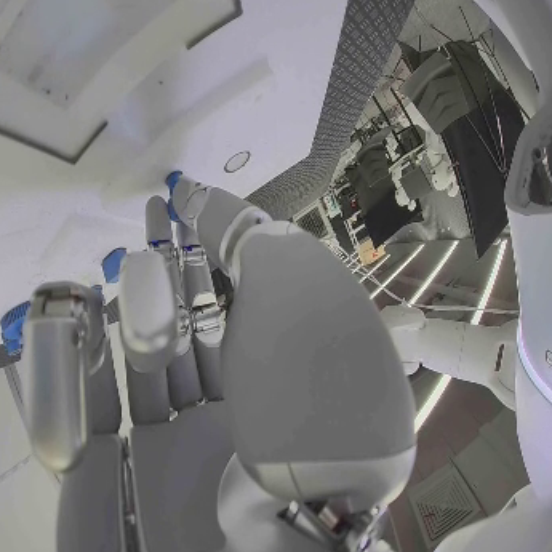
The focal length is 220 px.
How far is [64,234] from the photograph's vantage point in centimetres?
8.3

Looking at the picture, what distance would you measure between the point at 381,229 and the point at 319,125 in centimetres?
302.4

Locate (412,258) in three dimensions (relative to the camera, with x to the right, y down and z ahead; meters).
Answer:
(2.478, -0.239, 3.536)

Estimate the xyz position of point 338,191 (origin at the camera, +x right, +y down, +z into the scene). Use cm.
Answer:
(107.6, -113.0, 349.0)

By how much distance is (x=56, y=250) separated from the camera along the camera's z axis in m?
0.086

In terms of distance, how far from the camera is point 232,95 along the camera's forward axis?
8.8 centimetres

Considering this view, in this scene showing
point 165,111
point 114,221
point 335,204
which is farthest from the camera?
point 335,204

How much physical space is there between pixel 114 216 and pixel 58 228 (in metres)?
0.036

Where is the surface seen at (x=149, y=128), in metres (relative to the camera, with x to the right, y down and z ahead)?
(-0.053, -0.052, 0.073)

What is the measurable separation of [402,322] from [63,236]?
1.643 feet

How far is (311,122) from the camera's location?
0.164 meters

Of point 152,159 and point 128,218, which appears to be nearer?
point 152,159

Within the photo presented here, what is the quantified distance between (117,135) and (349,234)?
386.4cm

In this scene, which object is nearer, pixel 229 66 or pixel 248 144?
pixel 229 66

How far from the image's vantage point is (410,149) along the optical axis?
1.837 metres

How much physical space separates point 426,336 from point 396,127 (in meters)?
2.099

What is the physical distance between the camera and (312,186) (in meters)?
0.413

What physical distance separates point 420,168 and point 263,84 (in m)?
2.441

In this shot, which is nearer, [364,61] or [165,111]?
[165,111]

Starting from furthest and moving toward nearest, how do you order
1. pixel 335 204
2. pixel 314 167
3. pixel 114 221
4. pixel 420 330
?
pixel 335 204, pixel 420 330, pixel 314 167, pixel 114 221

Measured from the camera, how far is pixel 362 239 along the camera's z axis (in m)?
3.613

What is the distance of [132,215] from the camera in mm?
118

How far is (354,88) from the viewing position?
15.5 cm
